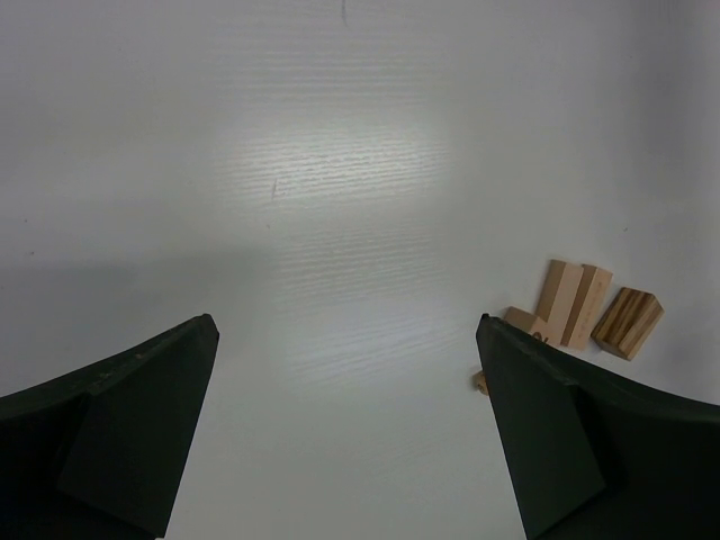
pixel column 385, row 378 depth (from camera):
321 mm.
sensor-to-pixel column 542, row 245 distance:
362 mm.
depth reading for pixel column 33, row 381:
226 mm.
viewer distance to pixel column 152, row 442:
107 mm.
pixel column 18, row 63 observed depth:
198 mm.
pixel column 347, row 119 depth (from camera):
268 mm.
